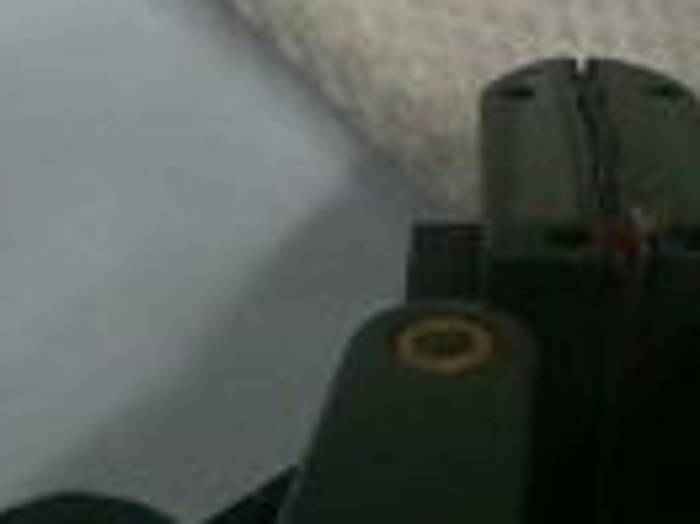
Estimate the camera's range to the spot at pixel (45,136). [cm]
12.1 centimetres

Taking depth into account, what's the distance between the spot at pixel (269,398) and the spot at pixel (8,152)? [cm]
3.6 centimetres

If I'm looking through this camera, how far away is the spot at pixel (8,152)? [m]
0.120 metres

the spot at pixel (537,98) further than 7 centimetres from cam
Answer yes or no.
yes

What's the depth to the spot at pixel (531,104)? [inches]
3.6 inches

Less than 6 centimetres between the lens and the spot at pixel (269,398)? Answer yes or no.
no

